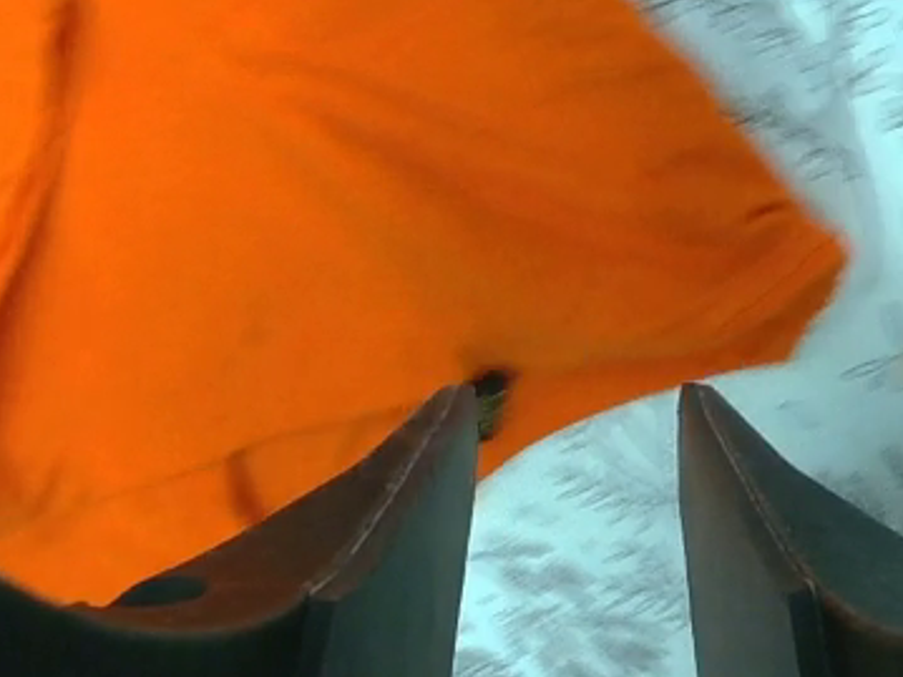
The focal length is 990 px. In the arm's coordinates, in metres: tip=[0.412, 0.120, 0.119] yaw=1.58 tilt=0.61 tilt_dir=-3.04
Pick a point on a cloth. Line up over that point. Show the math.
Cloth: at (222, 119)
Going straight down, the gripper lands at: (604, 259)
Gap right in the picture ~ -0.095 m
Gap up in the picture ~ 0.032 m
Picture right, in the arm's axes = (cos(yaw), sin(yaw)) = (cos(1.58), sin(1.58)) = (-0.009, 1.000)
Picture up, in the arm's axes = (-sin(yaw), cos(yaw)) = (-1.000, -0.009)
Move = gap right * picture right + gap up * picture up = -0.095 * (-0.009, 1.000) + 0.032 * (-1.000, -0.009) = (-0.031, -0.095) m
New position = tip + move = (0.412, 0.120) + (-0.031, -0.095) = (0.381, 0.025) m
Distance to move = sqrt((-0.031)**2 + (-0.095)**2) = 0.100 m
Lined up to begin with (within 0.02 m)? 0.100 >= 0.02, so no
